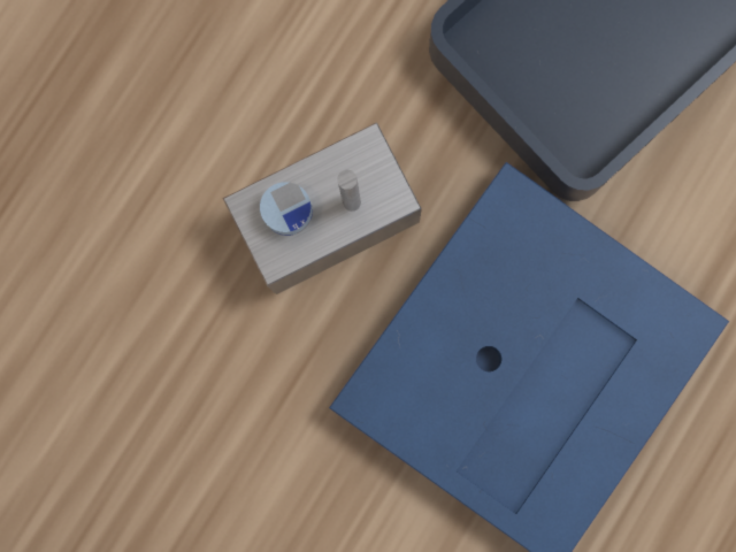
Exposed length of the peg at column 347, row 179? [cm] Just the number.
4.9
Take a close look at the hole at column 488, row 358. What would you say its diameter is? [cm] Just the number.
1.0
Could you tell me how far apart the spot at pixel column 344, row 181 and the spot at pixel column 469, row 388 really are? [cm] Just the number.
10.5
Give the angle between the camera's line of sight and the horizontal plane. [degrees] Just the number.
84
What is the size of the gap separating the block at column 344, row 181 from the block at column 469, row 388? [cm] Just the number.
1.4
